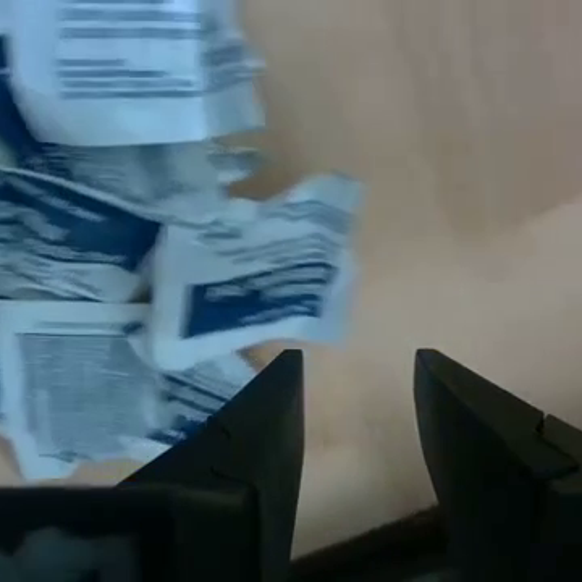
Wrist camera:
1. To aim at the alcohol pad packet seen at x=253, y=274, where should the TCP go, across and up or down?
Left: 2.6 centimetres and up: 1.7 centimetres.
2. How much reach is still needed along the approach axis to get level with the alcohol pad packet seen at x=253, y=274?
About 1.5 centimetres.
